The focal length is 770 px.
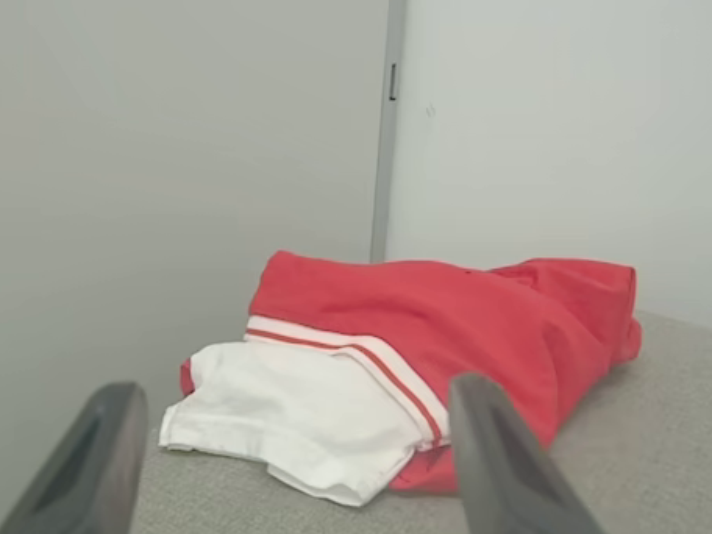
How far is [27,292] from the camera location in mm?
521

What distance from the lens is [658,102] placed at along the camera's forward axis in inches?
26.90

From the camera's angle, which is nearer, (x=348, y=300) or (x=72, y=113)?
(x=348, y=300)

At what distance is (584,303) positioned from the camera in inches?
15.94

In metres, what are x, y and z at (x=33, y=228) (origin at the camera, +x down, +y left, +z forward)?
(-0.026, 0.217, 0.514)

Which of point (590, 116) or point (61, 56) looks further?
point (590, 116)

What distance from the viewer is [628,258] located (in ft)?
2.42

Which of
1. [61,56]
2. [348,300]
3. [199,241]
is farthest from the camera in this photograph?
[199,241]

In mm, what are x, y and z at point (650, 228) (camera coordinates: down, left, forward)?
(-34, -270, 718)

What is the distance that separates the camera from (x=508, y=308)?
0.39m

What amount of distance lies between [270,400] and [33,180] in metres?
0.25

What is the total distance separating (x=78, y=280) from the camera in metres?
0.56

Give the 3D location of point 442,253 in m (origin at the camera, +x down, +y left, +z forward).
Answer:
(-0.014, -0.096, 0.859)

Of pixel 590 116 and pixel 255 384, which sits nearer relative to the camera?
pixel 255 384

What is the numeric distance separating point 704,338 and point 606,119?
28.9 centimetres

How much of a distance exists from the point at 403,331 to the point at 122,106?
0.29 m

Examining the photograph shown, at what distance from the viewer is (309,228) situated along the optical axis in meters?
0.77

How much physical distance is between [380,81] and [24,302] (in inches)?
16.86

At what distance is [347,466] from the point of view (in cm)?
33.3

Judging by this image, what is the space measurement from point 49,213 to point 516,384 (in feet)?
1.11

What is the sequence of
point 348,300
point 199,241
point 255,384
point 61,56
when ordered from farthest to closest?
1. point 199,241
2. point 61,56
3. point 348,300
4. point 255,384

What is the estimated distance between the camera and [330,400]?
357 mm

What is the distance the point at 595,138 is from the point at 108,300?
45.7cm
